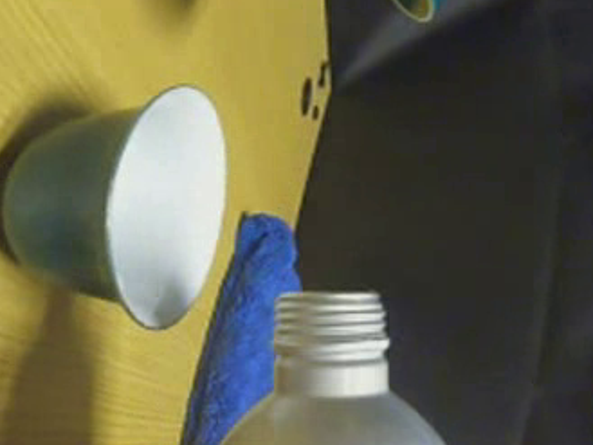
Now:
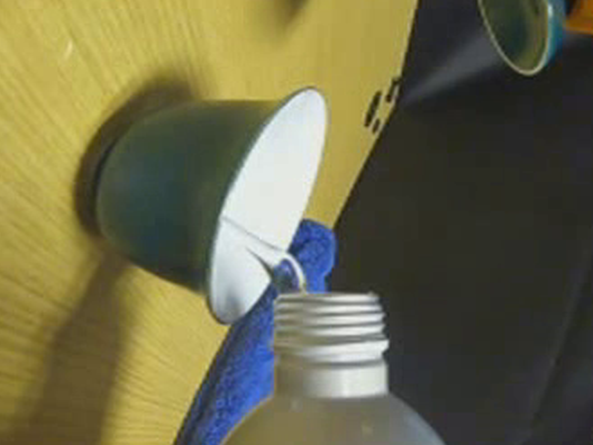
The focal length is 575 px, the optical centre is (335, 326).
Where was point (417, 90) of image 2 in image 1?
[349, 71]
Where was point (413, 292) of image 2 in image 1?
[388, 269]
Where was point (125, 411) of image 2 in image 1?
[107, 436]
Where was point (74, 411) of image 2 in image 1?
[48, 443]
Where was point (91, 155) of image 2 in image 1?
out of view
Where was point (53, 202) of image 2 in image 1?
out of view
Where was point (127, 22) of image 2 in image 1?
out of view
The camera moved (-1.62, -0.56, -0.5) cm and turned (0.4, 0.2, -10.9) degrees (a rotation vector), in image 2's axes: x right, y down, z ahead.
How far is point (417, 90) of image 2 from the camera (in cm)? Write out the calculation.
Same point in image 1: (349, 71)
Lens distortion: too large to triangulate
Depth by eye ≈ 56.4 cm
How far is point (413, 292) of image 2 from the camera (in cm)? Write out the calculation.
Same point in image 1: (388, 269)
Lens distortion: too large to triangulate
Depth by eye ≈ 55.8 cm
